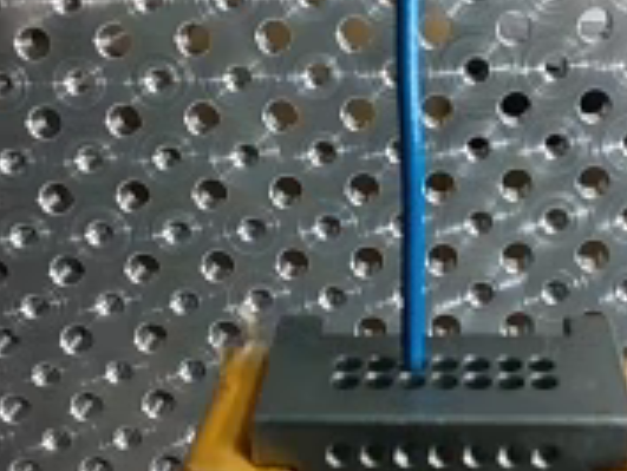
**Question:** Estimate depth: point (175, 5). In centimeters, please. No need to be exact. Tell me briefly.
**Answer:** The range from the camera to point (175, 5) is 27 cm.

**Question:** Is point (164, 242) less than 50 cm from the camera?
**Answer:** yep

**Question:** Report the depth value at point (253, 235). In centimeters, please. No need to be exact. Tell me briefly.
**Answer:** In this image, the depth of point (253, 235) is roughly 29 cm.

